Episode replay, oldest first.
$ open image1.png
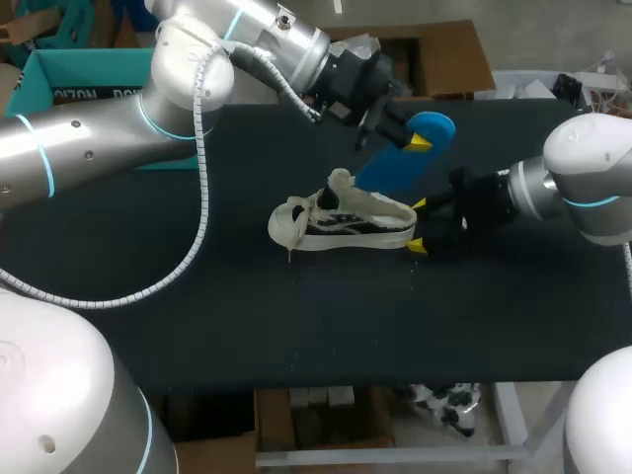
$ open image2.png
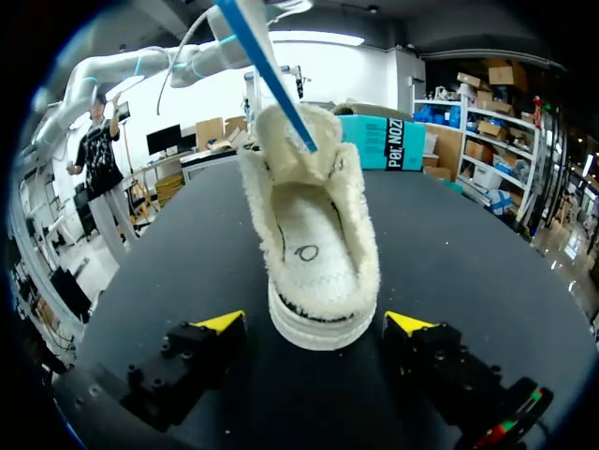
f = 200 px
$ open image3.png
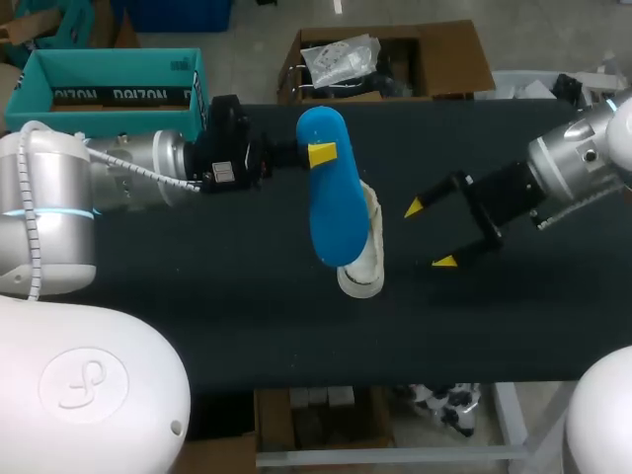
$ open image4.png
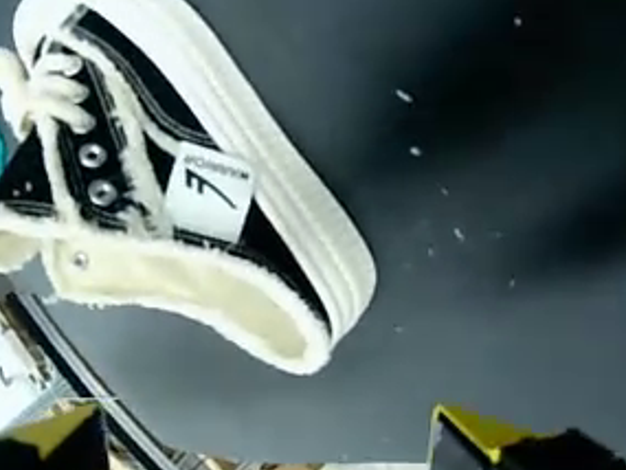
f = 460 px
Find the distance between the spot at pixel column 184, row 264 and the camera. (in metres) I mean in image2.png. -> Depth: 0.19 meters.
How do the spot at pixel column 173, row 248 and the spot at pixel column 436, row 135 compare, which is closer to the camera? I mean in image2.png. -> The spot at pixel column 173, row 248.
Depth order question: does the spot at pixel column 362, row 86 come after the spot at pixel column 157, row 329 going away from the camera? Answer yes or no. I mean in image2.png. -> yes
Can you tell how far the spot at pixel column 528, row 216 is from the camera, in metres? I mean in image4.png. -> The depth is 0.16 meters.
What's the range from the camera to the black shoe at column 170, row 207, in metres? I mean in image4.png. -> I'd estimate 0.18 meters.
